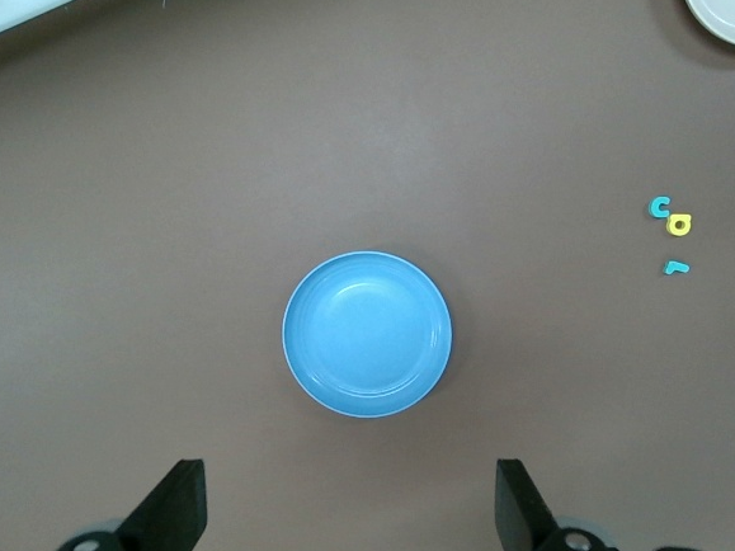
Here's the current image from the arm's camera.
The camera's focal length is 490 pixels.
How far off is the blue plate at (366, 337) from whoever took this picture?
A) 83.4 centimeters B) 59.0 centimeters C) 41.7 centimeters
B
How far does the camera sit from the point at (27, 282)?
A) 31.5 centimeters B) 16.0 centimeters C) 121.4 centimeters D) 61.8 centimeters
D
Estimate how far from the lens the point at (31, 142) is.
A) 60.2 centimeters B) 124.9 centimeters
A
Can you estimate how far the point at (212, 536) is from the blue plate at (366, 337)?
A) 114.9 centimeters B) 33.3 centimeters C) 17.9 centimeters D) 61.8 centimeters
B
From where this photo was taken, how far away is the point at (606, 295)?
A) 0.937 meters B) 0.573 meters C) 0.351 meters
B
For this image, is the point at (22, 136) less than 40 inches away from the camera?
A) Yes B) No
A
